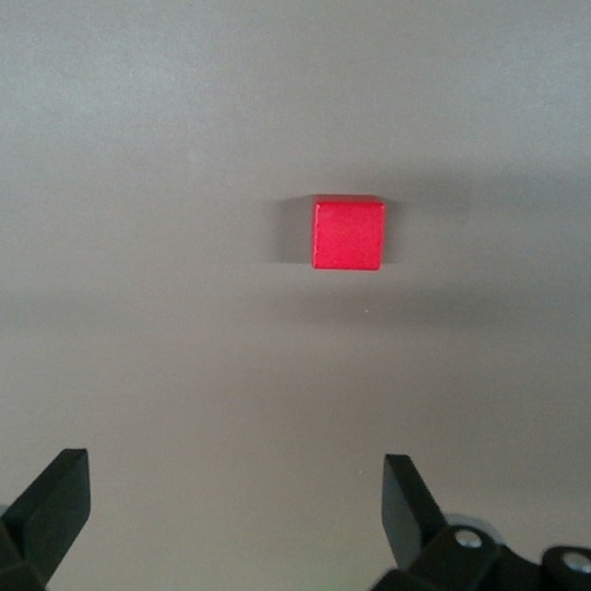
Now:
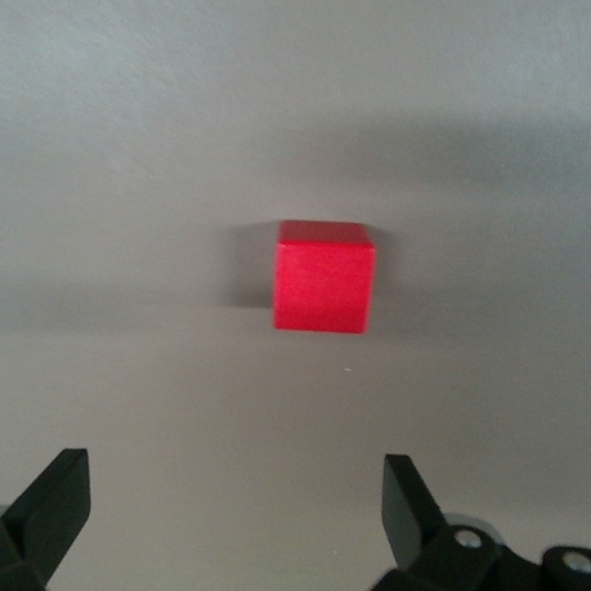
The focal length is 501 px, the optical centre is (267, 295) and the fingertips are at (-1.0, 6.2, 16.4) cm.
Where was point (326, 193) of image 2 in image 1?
[347, 174]
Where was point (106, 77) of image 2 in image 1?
[186, 94]
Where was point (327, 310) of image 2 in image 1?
[351, 251]
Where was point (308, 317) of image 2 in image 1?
[336, 257]
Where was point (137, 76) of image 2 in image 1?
[208, 92]
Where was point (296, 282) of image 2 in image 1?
[328, 231]
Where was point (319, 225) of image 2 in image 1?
[343, 196]
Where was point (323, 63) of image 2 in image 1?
[343, 80]
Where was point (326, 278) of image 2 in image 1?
[349, 227]
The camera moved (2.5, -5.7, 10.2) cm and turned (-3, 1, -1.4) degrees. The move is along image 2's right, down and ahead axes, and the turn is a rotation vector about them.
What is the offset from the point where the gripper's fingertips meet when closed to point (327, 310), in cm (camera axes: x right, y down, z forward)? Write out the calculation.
Same point in image 1: (351, 251)
Lens distortion: small
Without the rotation = (351, 251) rotated by (3, -1, 1.4) degrees = (344, 227)
Parallax in y = 227 - 310 = -83 px
Pixels from centre = 227 - 295 = -68 px
Depth = (focal length · move down - pixels from centre · move ahead) / parallax = (501 · (-5.7) - (-68) · 10.2) / (-83) = (-2855.7 - (-693.6)) / (-83) = -2162.1 / (-83) = 26.0 cm
Right of the camera = (x - centre x) · depth / focal length = (327 - 267) · 26.0 / 501 = 3.1 cm
Down from the camera = (y - centre y) · depth / focal length = (310 - 295) · 26.0 / 501 = 0.8 cm
From the fingertips = (right, down, depth) - fingertips = (3.1, 0.8, 26.0) - (-1.0, 6.2, 16.4) = (4.1, -5.4, 9.6) cm
If I closed now, would that point be between the fingertips? no
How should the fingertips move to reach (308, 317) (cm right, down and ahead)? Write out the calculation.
Same point in image 1: (336, 257)
Lens distortion: small
Without the rotation = (336, 257) rotated by (3, -1, 1.4) degrees = (329, 232)
Parallax in y = 232 - 317 = -85 px
Pixels from centre = 232 - 295 = -63 px
Depth = (focal length · move down - pixels from centre · move ahead) / parallax = (501 · (-5.7) - (-63) · 10.2) / (-85) = (-2855.7 - (-642.6)) / (-85) = -2213.1 / (-85) = 26.0 cm
Right of the camera = (x - centre x) · depth / focal length = (308 - 267) · 26.0 / 501 = 2.1 cm
Down from the camera = (y - centre y) · depth / focal length = (317 - 295) · 26.0 / 501 = 1.1 cm
From the fingertips = (right, down, depth) - fingertips = (2.1, 1.1, 26.0) - (-1.0, 6.2, 16.4) = (3.1, -5.1, 9.6) cm
If I closed now, would that point be between the fingertips? no
